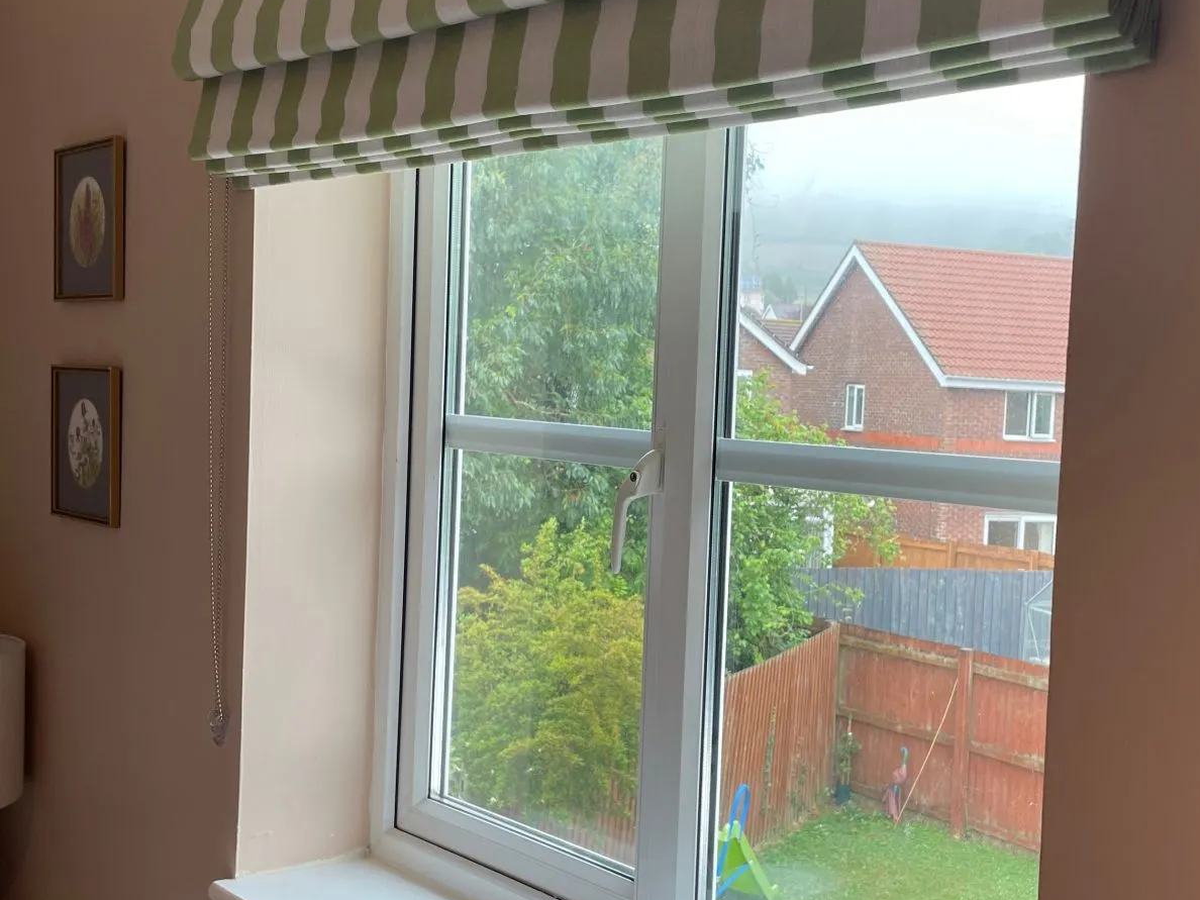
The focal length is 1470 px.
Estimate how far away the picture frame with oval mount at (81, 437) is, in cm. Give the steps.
Endpoints: (85, 366), (85, 523)
True size ≈ 23.8 cm
Size in pixels = 523 − 366 = 157 px
Distance from the camera = focal length × true size ÷ size in pixels = 1470 × 23.8 ÷ 157 = 222.8 cm
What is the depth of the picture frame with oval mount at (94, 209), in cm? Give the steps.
Endpoints: (90, 141), (89, 300)
True size ≈ 23.9 cm
Size in pixels = √((90 − 89)² + (300 − 141)²) = 159 px
Distance from the camera = focal length × true size ÷ size in pixels = 1470 × 23.9 ÷ 159 = 221.0 cm
